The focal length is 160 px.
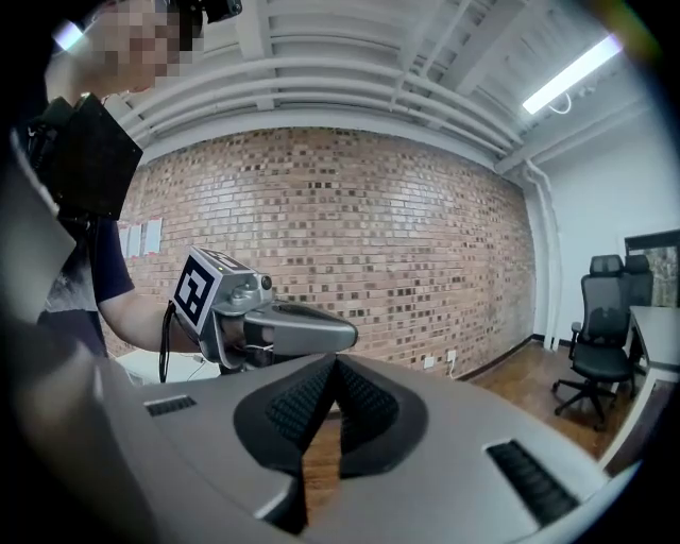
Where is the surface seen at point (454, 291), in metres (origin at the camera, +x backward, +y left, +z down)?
(-1.145, -0.951, 0.179)

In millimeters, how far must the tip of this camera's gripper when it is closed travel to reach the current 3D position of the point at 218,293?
105

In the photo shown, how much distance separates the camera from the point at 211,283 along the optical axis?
0.120 m

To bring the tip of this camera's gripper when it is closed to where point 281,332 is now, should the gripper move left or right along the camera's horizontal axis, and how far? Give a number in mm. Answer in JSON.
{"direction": "left", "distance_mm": 44}

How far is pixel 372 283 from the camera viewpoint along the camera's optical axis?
3.476ft

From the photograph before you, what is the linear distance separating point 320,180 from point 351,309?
928 millimetres

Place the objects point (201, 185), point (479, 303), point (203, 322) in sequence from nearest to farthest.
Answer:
point (203, 322) < point (201, 185) < point (479, 303)

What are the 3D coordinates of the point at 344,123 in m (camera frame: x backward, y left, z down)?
(-1.088, -0.053, -1.254)

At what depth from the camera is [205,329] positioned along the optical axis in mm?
119

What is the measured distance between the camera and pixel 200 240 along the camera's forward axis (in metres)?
0.920

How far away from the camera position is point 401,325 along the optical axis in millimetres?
1070

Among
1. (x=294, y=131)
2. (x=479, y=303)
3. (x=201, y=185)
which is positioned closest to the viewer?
(x=201, y=185)

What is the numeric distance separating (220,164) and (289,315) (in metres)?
1.485

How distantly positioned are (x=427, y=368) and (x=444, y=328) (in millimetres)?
349

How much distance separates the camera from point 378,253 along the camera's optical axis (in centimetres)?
107.6

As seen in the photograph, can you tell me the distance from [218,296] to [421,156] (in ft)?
5.645

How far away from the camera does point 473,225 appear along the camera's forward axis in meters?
1.214

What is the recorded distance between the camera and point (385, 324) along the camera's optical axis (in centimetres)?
105.5

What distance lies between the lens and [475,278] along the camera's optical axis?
1.185m

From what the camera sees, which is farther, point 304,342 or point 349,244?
point 349,244

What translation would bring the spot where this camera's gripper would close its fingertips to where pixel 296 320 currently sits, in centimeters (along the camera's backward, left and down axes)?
(-3.1, 3.0, -0.8)

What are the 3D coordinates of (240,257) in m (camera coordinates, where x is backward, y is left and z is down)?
(-0.958, 0.646, -0.081)

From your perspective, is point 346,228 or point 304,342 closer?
point 304,342

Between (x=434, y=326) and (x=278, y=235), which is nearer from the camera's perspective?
(x=278, y=235)

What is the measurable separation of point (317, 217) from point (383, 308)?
0.765 metres

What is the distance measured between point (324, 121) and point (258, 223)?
1040 mm

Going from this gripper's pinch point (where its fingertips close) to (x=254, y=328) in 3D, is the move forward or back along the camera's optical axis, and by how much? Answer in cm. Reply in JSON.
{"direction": "forward", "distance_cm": 2.6}
